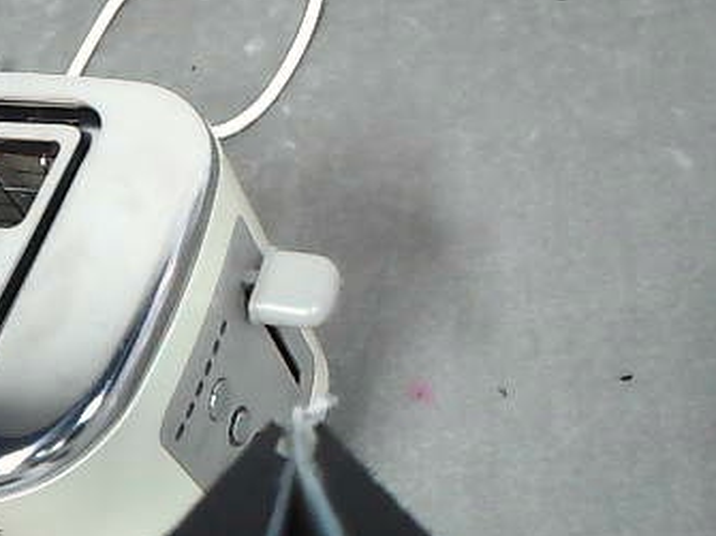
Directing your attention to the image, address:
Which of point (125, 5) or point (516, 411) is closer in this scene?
point (516, 411)

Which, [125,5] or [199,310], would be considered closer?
[199,310]

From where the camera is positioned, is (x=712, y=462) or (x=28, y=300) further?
(x=712, y=462)

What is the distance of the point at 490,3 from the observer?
56.2cm

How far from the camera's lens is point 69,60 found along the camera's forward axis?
619 millimetres

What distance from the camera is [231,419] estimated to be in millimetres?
322

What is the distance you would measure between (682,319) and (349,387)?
0.15 m

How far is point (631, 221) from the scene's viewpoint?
18.19 inches

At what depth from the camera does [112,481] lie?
0.891 feet

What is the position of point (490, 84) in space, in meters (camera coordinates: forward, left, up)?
(0.528, -0.072, 0.101)

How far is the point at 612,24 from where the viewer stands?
532 mm

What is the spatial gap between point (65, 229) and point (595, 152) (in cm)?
29.0

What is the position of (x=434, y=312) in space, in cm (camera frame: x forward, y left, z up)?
(45.8, -3.6, -2.1)

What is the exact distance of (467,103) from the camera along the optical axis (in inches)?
20.63

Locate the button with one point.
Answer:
(240,428)

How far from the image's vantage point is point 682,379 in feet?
1.36

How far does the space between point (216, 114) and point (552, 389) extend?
26.0 cm

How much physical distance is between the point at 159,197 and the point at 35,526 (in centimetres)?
10.3
